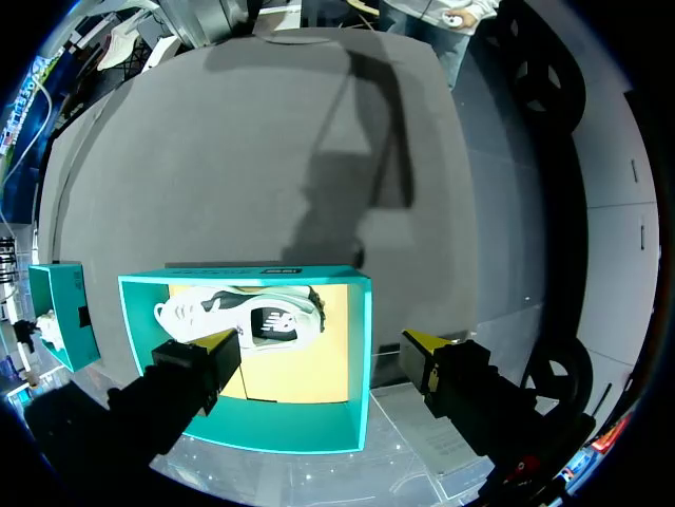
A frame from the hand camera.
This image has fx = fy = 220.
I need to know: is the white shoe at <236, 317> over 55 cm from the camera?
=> no
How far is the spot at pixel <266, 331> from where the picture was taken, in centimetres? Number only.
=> 32
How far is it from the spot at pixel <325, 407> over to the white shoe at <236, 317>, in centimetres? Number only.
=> 27
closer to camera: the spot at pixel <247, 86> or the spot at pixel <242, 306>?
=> spot at pixel <242, 306>
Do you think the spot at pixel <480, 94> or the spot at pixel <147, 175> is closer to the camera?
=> spot at pixel <147, 175>
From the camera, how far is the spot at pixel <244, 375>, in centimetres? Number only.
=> 37
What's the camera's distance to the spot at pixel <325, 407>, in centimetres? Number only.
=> 37
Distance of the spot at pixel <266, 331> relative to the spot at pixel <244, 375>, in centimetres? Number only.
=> 15
